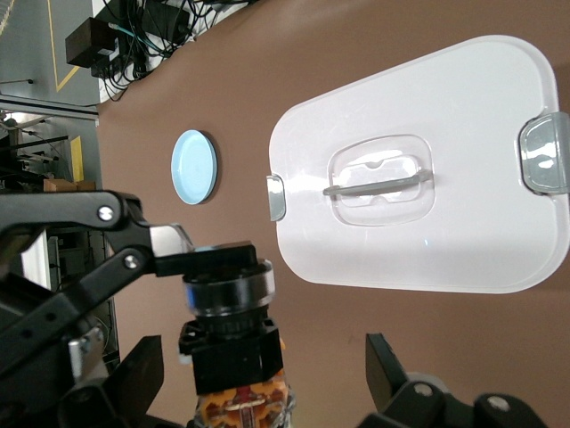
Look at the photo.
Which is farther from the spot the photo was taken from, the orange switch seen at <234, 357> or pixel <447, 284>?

Probably pixel <447, 284>.

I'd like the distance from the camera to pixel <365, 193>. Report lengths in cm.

It's about 39.9cm away.

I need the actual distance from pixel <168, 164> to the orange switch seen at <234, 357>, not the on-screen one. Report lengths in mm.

Approximately 919mm.

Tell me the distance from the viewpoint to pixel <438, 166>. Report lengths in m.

0.341m, roughly.

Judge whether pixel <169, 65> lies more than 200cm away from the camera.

no

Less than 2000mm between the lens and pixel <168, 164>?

yes

